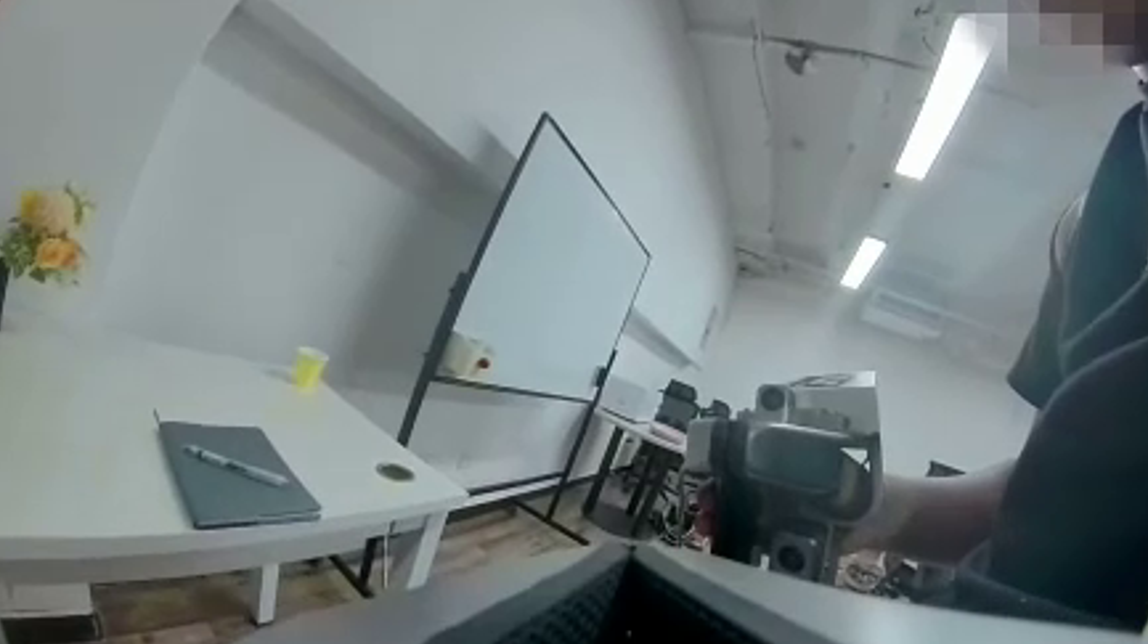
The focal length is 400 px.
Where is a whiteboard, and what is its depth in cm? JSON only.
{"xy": [558, 268], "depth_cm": 144.9}
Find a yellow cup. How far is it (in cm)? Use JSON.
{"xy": [311, 364], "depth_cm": 71.8}
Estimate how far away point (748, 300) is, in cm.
505.0
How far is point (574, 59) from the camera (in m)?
1.309
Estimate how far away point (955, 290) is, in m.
3.704
